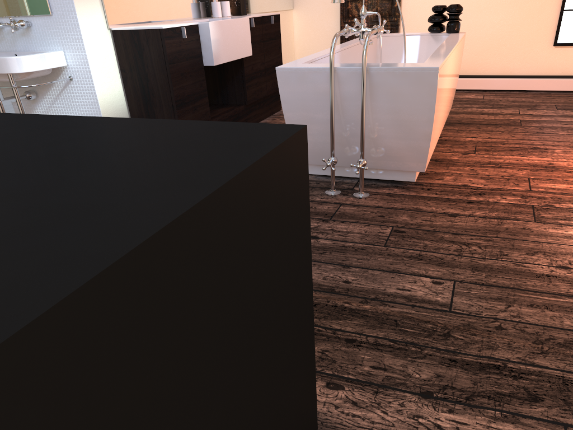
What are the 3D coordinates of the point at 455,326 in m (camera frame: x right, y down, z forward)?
(0.54, 0.29, 1.60)

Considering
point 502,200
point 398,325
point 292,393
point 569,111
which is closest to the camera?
point 292,393

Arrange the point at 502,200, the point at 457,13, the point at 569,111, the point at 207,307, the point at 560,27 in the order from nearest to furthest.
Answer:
the point at 207,307 < the point at 502,200 < the point at 457,13 < the point at 569,111 < the point at 560,27

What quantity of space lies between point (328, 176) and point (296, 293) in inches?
83.1

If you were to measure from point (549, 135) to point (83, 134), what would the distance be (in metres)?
3.55

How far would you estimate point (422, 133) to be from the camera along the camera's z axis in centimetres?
250

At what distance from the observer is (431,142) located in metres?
2.56

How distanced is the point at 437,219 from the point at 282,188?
1712mm

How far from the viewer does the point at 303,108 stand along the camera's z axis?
2.63m

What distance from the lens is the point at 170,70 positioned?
9.94 feet

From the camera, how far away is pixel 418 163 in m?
2.65

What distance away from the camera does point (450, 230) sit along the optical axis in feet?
7.28

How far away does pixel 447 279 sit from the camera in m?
1.85

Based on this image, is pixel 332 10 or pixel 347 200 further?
pixel 332 10

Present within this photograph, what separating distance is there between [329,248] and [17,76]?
2.05 metres

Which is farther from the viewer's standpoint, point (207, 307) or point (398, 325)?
point (398, 325)

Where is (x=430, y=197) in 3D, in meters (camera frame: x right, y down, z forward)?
(0.75, -0.20, 2.59)

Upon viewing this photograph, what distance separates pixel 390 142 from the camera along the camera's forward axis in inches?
102

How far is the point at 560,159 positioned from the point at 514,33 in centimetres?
264

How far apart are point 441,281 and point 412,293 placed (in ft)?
0.47

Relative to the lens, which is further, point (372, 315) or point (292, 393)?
point (372, 315)

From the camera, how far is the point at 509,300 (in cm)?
171

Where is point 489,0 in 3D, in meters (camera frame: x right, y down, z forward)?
(2.05, -2.36, 5.01)
